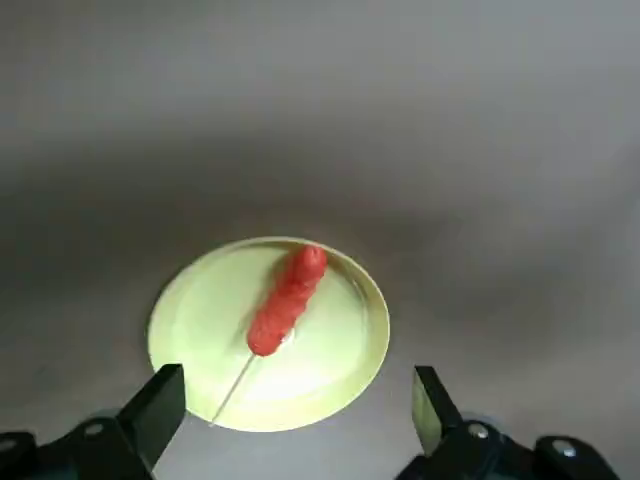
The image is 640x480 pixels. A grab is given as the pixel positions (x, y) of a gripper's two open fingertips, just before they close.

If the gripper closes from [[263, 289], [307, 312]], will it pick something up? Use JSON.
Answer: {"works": true}

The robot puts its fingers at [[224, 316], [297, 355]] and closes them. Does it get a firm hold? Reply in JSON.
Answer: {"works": true}

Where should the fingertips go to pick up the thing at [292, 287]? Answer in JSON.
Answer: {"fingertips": [[238, 322], [285, 349]]}

